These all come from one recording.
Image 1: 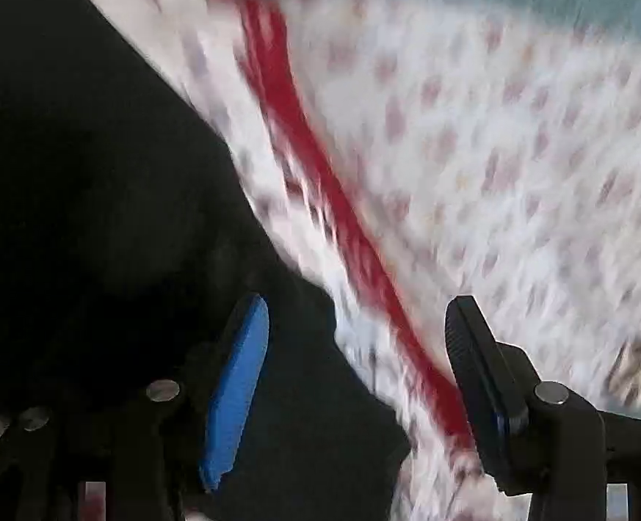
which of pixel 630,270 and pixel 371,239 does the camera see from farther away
My answer is pixel 630,270.
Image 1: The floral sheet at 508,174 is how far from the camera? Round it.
Close to 55cm.
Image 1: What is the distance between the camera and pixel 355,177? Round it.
About 49cm.
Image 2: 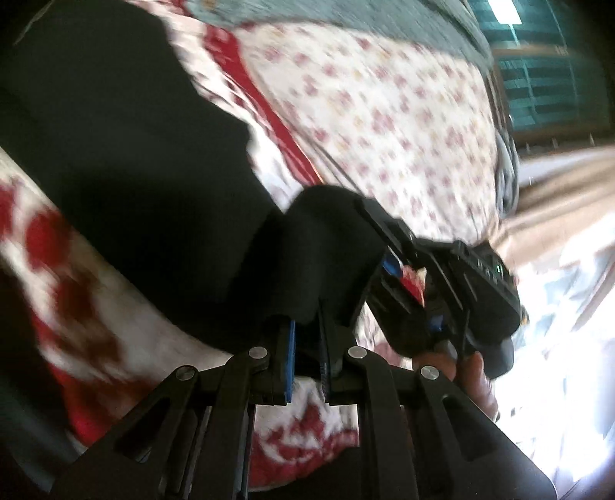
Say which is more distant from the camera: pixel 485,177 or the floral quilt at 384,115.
Pixel 485,177 is the farther one.
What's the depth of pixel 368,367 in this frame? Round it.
It's 7cm away.
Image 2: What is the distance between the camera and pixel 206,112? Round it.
It's 14cm away.
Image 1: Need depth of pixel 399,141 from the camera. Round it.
Approximately 48cm.
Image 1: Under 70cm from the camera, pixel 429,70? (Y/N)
Y
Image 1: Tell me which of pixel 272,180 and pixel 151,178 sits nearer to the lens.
The closer one is pixel 151,178.
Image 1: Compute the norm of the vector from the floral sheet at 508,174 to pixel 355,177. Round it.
It's about 22cm.
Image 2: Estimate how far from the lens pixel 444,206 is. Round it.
I'd estimate 61cm.
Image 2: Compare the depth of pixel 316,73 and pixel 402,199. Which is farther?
The more distant is pixel 402,199.
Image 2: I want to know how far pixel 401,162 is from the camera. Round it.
It's 50cm away.
